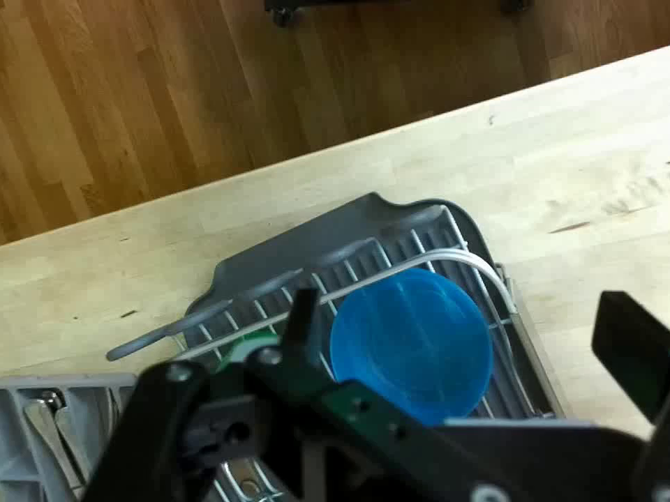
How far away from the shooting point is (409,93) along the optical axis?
4.087 feet

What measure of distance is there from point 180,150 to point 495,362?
4.146ft

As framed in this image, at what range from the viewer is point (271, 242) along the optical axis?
0.47 m

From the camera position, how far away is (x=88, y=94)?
59.44 inches

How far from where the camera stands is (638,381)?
0.430 feet

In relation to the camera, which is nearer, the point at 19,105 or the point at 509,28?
the point at 509,28

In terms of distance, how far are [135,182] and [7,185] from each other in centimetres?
45.5

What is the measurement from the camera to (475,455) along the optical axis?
7.9 centimetres

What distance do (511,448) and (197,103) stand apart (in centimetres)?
146.6

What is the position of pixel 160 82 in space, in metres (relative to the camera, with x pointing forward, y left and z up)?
(1.440, 0.480, 0.465)

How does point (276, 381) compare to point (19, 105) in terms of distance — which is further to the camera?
point (19, 105)

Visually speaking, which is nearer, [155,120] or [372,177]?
[372,177]

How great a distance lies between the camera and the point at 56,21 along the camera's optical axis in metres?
1.47

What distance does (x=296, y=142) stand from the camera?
1.37 meters

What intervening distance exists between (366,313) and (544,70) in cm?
97.3

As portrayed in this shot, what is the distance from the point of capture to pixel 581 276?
1.384 ft

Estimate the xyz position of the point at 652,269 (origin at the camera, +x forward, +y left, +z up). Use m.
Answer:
(0.405, -0.258, -0.015)

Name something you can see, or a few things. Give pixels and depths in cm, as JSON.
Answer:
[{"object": "blue bowl", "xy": [412, 345], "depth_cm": 41.9}]
